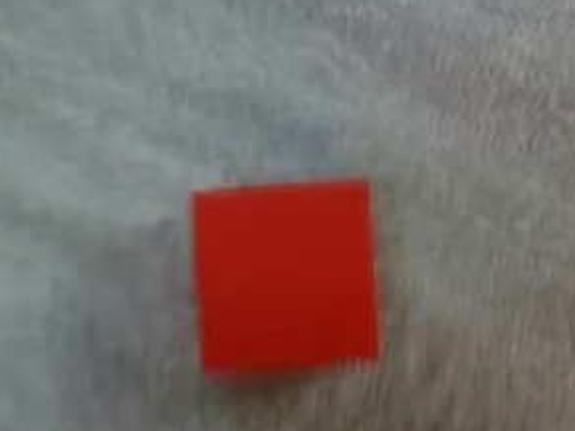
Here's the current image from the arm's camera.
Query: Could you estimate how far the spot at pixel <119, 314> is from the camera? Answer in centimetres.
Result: 30.0 cm
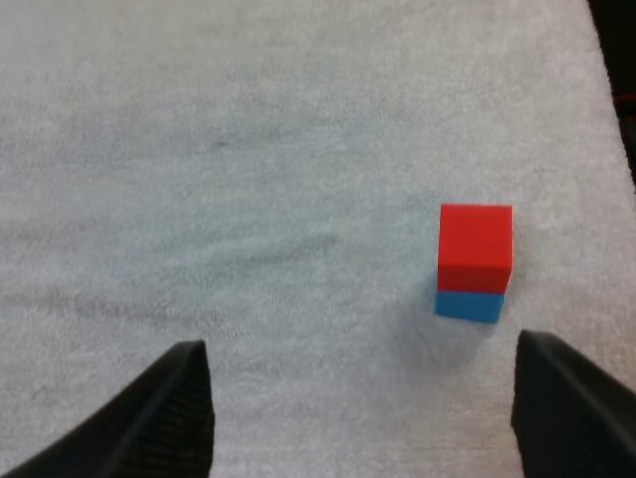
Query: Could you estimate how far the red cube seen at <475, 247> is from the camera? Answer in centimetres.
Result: 33.8 cm
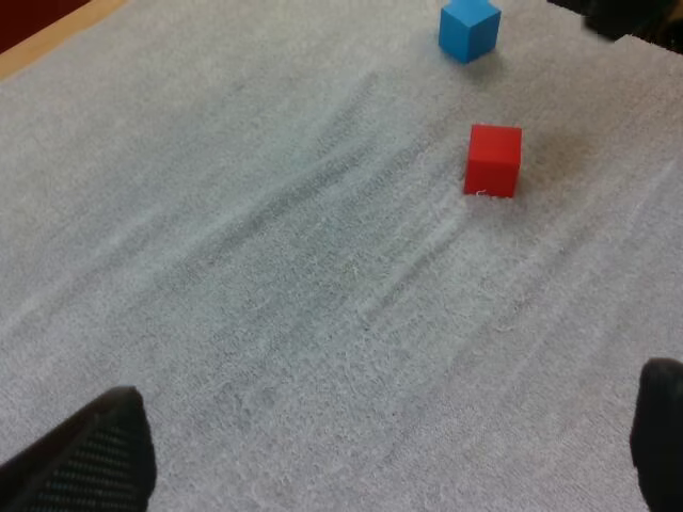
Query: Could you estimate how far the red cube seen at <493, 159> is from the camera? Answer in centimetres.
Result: 49.3 cm
